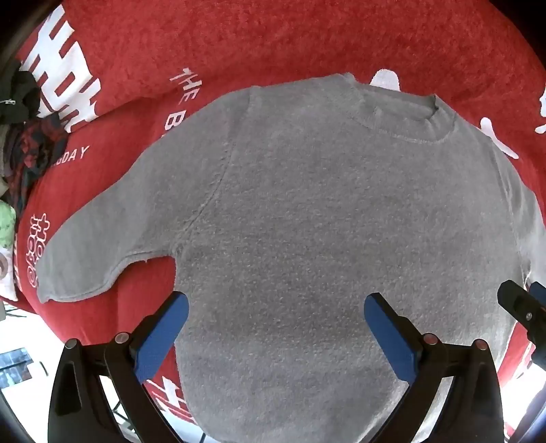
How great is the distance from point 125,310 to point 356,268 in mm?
241

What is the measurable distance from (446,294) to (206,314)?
17.8 cm

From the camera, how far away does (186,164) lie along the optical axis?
0.162 m

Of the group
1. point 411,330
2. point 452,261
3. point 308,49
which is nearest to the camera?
point 411,330

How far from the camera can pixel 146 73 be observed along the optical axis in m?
0.158

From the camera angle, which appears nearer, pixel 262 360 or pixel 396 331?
pixel 396 331

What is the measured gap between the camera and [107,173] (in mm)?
216

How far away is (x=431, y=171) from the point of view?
136 millimetres

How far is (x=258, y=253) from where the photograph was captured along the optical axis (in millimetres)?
136

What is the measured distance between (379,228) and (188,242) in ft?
0.443

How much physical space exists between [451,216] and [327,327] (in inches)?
5.17

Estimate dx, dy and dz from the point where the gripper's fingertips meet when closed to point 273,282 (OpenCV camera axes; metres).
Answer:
(0.000, 0.000, 0.000)

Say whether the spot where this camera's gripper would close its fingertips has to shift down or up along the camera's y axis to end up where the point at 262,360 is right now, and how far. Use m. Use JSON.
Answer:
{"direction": "down", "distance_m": 0.057}

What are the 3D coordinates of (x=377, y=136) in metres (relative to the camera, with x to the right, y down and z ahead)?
(0.087, -0.076, 0.148)

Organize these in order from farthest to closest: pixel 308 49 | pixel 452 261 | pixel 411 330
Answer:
pixel 308 49, pixel 452 261, pixel 411 330

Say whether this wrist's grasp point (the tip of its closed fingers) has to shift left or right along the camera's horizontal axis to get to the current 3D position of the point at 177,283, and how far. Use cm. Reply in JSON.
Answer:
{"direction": "left", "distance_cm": 7.2}

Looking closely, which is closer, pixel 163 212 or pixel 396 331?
pixel 396 331

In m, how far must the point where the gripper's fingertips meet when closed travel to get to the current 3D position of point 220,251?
0.042

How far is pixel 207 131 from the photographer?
0.165 meters

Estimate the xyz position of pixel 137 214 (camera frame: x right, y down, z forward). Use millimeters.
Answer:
(-127, -12, 165)

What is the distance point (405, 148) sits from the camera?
144mm

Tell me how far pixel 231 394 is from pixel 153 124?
1.003 feet

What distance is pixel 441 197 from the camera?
0.128 metres

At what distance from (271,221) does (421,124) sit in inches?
6.92

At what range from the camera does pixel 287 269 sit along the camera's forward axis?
0.430 ft

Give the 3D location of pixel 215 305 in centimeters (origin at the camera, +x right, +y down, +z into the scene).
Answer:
(-4.0, 5.4, 13.6)
